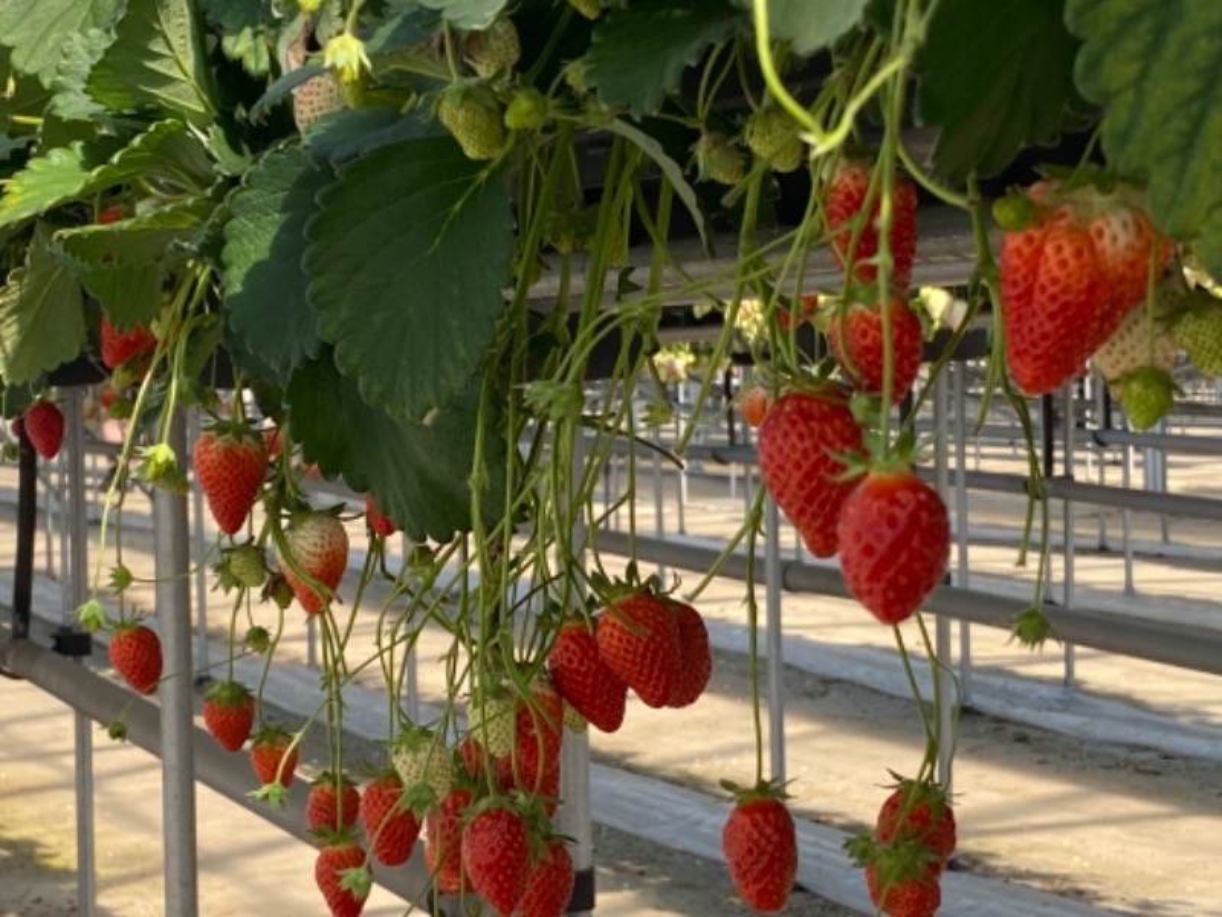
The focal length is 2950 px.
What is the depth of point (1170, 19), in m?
0.65
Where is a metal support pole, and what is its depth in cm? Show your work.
Pixel: (941, 622)
Opposite edges: (941, 375), (947, 790)
Span in the image = sqrt((947 - 941)^2 + (790 - 375)^2) = 415 px
Actual span: about 64.5 cm
Distance from the camera = focal length * actual span / span in the image = 2950 * 64.5 / 415 = 458.5 cm
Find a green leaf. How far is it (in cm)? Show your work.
Pixel: (410, 269)
Opposite edges: (400, 413), (425, 138)
Span in the image = sqrt((425 - 400)^2 + (413 - 138)^2) = 276 px
Actual span: about 8.3 cm
Distance from the camera = focal length * actual span / span in the image = 2950 * 8.3 / 276 = 88.7 cm
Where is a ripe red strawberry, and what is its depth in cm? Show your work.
Pixel: (810, 460)
Opposite edges: (807, 393), (814, 555)
Span in the image = sqrt((814 - 807)^2 + (555 - 393)^2) = 162 px
Actual span: about 4.1 cm
Distance from the camera = focal length * actual span / span in the image = 2950 * 4.1 / 162 = 74.7 cm
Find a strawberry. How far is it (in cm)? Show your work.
Pixel: (1071, 278)
Opposite edges: (1024, 390), (1118, 187)
Span in the image = sqrt((1118 - 1024)^2 + (390 - 187)^2) = 224 px
Actual span: about 5.4 cm
Distance from the camera = focal length * actual span / span in the image = 2950 * 5.4 / 224 = 71.1 cm
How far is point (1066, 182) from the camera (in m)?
0.71
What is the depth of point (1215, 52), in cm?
64.1
